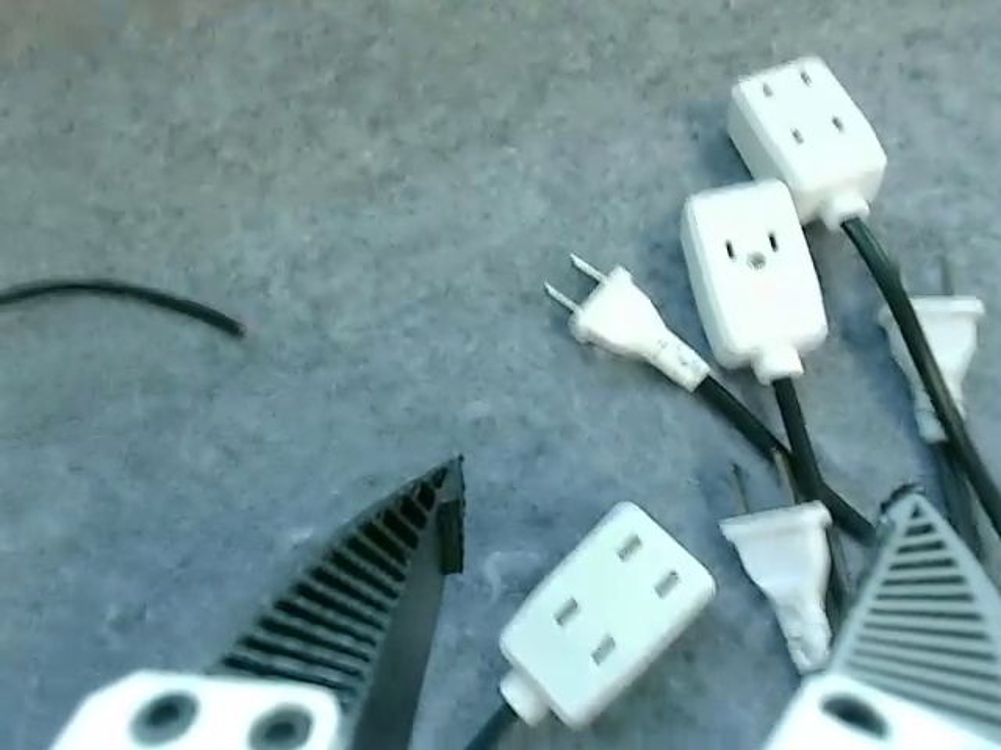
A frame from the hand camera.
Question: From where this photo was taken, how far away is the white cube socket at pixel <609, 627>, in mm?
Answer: Somewhere near 164 mm.

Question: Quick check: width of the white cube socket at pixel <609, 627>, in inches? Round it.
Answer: Close to 1 in.

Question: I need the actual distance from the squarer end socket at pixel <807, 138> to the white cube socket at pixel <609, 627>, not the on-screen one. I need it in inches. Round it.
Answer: ~6 in

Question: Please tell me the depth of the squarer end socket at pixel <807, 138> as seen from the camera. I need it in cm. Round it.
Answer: Around 20 cm.

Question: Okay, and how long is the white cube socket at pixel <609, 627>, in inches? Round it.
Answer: 2 in.

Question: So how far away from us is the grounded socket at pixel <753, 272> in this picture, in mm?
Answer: 194 mm from the camera.

